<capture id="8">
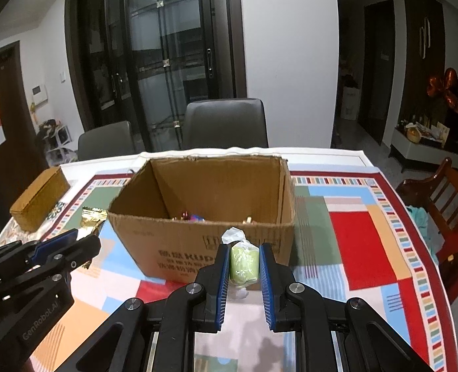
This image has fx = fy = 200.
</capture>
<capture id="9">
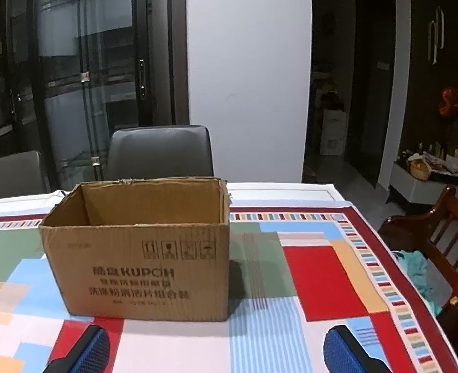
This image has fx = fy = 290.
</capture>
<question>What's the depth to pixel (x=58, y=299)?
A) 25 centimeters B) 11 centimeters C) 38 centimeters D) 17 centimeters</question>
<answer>C)</answer>
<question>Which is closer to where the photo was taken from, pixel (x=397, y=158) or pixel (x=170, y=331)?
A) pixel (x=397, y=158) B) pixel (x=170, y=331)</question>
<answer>B)</answer>
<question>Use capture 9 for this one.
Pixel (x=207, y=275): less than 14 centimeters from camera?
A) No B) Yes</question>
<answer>A)</answer>
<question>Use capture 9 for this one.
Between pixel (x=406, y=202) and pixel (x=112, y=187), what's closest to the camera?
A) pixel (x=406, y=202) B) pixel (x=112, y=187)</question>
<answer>B)</answer>
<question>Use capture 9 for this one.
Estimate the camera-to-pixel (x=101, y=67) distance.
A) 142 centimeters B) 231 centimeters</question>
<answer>A)</answer>
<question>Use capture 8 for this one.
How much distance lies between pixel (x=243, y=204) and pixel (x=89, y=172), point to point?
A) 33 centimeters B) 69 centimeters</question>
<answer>B)</answer>
